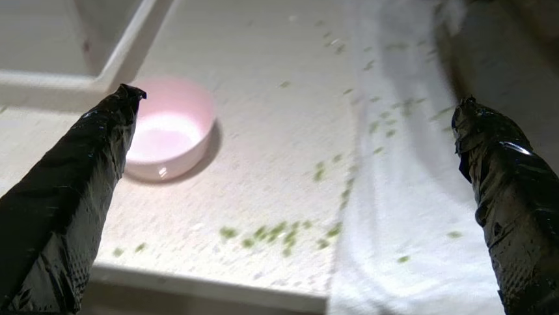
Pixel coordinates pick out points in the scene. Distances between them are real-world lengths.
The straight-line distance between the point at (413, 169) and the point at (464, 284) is 0.121m.
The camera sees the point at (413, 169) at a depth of 0.445m.
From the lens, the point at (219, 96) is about 0.503m away.
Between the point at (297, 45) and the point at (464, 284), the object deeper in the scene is the point at (297, 45).
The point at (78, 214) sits 0.094m from the camera.
